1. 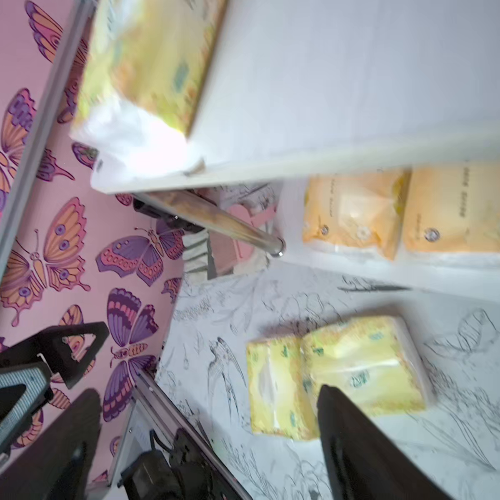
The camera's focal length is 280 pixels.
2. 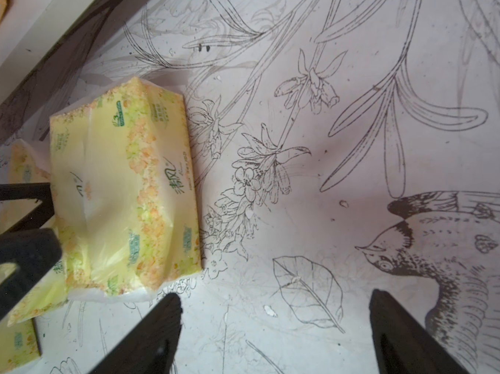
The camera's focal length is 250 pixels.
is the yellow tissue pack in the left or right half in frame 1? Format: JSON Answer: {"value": "right"}
